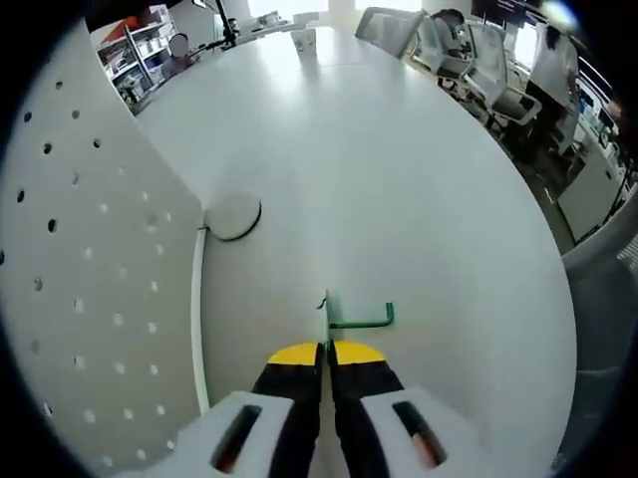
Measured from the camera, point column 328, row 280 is 140 mm away.
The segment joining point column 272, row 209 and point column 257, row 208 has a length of 14 mm.
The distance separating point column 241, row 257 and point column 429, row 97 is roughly 341 mm.
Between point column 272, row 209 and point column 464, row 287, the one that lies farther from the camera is point column 272, row 209.
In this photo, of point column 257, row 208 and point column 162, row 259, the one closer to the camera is point column 162, row 259.
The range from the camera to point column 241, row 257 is 156 mm.
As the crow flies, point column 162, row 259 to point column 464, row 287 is 209 mm.
